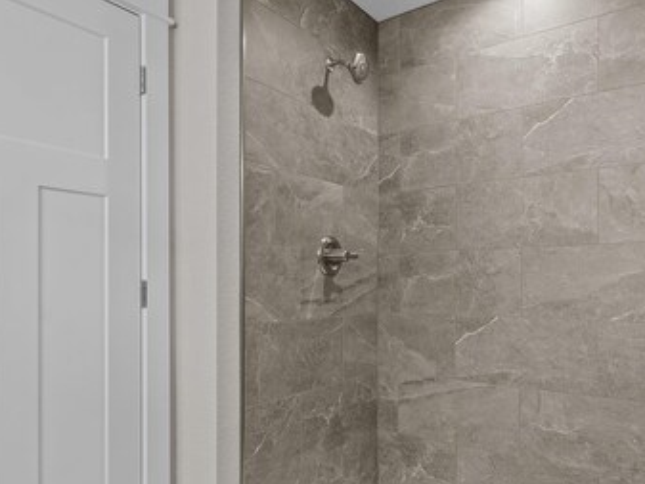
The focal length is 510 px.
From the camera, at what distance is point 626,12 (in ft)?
6.33

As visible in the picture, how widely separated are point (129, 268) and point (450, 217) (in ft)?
4.51

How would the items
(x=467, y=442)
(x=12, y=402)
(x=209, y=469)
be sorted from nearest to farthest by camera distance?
1. (x=12, y=402)
2. (x=209, y=469)
3. (x=467, y=442)

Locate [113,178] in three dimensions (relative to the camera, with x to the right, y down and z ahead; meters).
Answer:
(-0.66, -0.19, 1.71)

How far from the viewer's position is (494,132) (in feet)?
7.26

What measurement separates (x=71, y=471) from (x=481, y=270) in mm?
1706

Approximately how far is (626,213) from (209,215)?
1534mm

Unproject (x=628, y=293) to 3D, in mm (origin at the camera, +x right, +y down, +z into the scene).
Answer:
(1162, 199, 1832)

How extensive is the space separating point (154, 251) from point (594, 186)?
166 centimetres

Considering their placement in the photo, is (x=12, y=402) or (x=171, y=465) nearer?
(x=12, y=402)

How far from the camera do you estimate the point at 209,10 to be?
6.01 feet

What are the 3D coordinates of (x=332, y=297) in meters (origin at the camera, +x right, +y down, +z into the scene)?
(0.05, 0.25, 2.24)

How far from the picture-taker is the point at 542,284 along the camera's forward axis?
203cm

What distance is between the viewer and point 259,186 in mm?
1933

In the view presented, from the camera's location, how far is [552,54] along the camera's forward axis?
209cm

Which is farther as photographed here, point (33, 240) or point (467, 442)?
point (467, 442)

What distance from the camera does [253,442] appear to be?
1839 mm

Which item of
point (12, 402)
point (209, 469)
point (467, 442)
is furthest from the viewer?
point (467, 442)

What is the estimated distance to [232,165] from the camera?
1.83m

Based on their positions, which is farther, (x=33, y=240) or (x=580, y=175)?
(x=580, y=175)

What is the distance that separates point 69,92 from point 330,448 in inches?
65.9

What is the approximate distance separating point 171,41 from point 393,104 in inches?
43.0

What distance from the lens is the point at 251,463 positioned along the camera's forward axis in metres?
1.83
